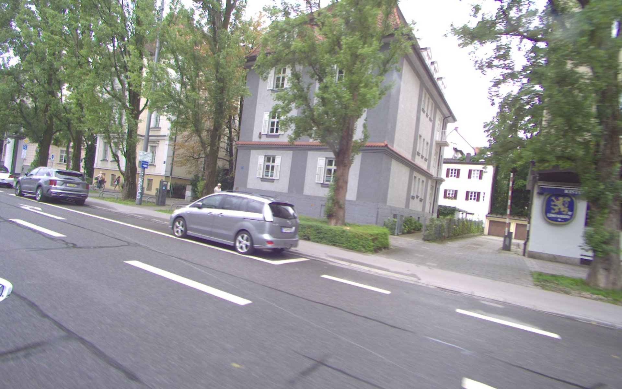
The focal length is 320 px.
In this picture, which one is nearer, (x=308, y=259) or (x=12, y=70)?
(x=308, y=259)

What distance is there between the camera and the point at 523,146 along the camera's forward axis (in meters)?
10.6

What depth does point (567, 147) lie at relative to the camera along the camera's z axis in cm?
957

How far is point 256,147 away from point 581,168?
2060 centimetres

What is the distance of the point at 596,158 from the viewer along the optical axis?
919 centimetres

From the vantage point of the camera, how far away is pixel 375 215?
779 inches

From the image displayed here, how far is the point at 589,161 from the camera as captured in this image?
936cm

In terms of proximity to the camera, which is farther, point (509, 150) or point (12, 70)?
point (12, 70)

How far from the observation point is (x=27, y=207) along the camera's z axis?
1268 cm

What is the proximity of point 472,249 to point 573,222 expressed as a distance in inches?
173

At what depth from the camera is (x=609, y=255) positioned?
8.93 m

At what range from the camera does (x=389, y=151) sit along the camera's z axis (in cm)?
2016

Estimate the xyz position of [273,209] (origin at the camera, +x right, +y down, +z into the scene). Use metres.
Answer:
(-1.03, 0.16, 8.50)

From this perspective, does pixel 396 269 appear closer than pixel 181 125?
Yes

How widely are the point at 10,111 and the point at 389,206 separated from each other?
106 ft

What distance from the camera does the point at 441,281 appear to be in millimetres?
8209

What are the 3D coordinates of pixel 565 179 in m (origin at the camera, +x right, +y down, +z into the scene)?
(11.72, -1.05, 14.80)

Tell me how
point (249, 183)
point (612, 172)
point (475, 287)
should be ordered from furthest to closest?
point (249, 183)
point (612, 172)
point (475, 287)

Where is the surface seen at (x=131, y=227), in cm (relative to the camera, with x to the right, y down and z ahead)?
(-624, 80, 1099)

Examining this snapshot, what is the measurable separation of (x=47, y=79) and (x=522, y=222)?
53.3 meters

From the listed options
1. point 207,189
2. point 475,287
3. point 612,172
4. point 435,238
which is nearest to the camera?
point 475,287

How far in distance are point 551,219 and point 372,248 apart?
9.79 m

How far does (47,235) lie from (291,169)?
16.9m
